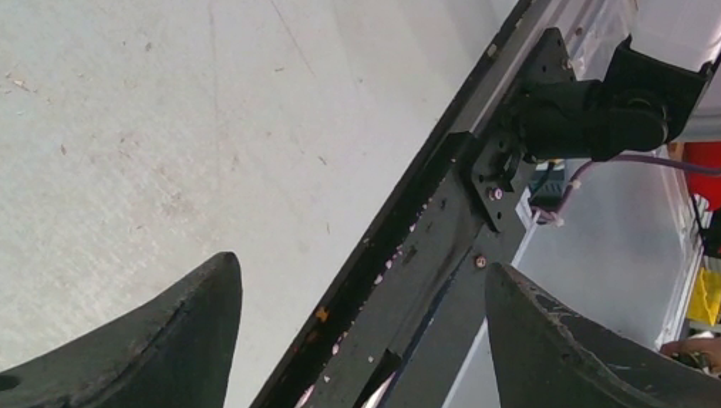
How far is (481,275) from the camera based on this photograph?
475 millimetres

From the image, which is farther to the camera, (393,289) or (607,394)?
(393,289)

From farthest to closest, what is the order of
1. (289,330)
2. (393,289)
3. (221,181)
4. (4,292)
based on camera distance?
(393,289) → (289,330) → (221,181) → (4,292)

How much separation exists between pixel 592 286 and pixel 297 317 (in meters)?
0.417

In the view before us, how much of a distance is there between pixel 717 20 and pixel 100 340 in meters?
0.398

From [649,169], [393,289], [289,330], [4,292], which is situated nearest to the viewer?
[4,292]

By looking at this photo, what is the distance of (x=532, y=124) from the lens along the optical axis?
0.488 m

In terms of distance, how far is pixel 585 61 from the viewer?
1.990 ft

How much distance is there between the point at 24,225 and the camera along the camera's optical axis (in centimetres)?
24.0

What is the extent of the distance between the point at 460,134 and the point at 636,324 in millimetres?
451

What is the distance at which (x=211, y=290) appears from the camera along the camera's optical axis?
12.1 centimetres

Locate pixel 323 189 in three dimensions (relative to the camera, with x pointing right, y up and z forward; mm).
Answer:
(-21, 8, 358)

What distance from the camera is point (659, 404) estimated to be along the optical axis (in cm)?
6.4

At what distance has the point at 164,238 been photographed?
0.934 feet

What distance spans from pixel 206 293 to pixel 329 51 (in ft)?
0.865

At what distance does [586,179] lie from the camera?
0.629 metres

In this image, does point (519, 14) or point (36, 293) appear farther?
point (519, 14)

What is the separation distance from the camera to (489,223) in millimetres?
482

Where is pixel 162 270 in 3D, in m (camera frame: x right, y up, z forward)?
(-0.092, -0.031, 0.284)

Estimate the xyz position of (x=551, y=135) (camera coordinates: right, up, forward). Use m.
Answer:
(0.150, 0.054, 0.478)

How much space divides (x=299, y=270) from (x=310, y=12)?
14.7cm

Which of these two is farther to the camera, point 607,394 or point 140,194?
point 140,194

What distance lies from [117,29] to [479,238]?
0.306 metres
